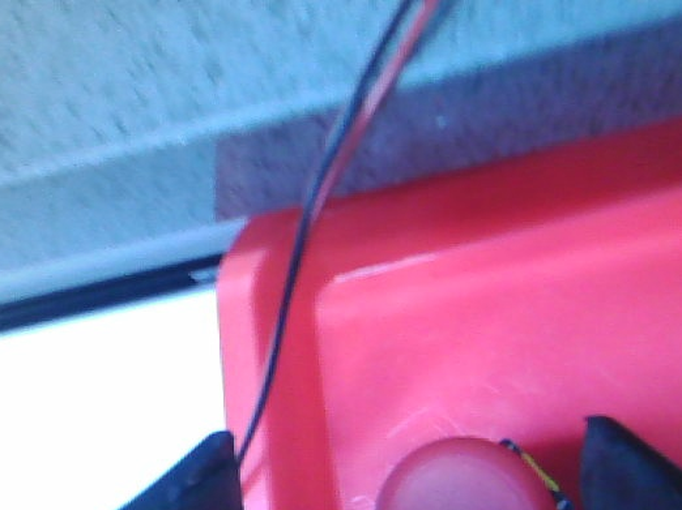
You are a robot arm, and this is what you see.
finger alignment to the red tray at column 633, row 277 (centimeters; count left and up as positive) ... (-7.2, 0.2)
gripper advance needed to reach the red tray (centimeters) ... 10.5
